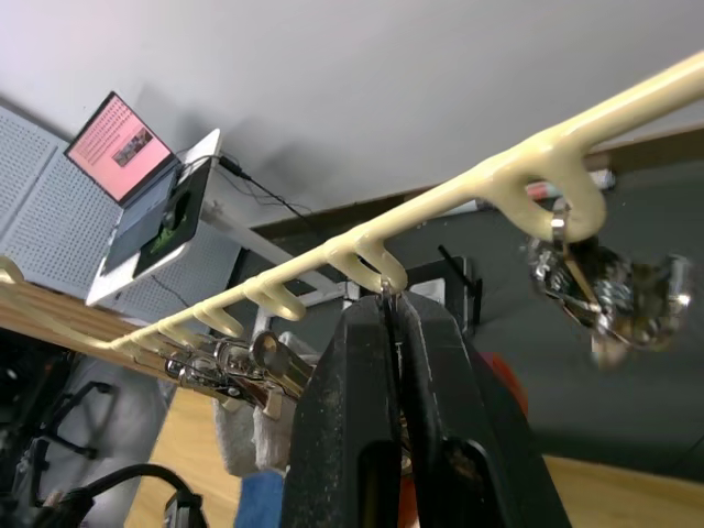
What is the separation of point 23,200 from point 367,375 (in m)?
1.712

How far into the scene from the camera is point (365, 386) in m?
0.064

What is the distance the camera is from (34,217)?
140.6cm

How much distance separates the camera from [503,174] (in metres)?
0.077

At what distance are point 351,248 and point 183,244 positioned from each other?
94.7 centimetres

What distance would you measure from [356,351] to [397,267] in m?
0.034

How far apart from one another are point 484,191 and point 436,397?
0.132 ft

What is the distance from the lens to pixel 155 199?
47.06 inches

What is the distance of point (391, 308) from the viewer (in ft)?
0.310

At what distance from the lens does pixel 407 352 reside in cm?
7.8

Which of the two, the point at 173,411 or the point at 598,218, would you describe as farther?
the point at 173,411

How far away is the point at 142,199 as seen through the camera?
1.272m

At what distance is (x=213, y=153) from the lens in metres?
1.052

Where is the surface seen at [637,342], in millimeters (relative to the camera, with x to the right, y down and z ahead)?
(51, 15, 76)

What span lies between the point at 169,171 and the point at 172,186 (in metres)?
0.084

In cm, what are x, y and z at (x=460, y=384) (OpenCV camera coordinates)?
(1.6, 1.9, 6.5)

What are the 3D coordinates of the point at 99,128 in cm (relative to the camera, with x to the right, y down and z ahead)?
(-71.5, -37.4, 120.5)

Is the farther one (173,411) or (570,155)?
(173,411)

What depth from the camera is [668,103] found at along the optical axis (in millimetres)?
64

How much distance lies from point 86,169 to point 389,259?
1.497 meters
